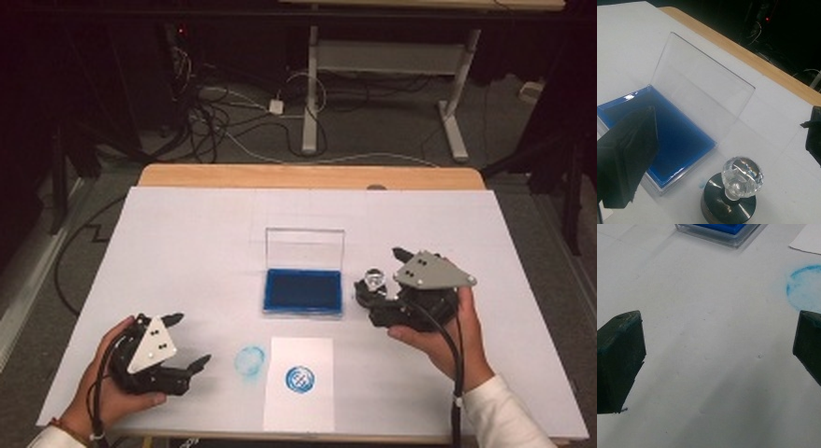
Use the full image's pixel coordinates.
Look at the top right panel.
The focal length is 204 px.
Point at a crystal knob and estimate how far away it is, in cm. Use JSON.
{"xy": [743, 174], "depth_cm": 16.1}
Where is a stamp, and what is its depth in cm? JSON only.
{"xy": [729, 200], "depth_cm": 18.6}
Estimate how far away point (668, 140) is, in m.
0.237
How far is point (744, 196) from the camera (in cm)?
16.2
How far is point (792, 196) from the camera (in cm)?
24.0
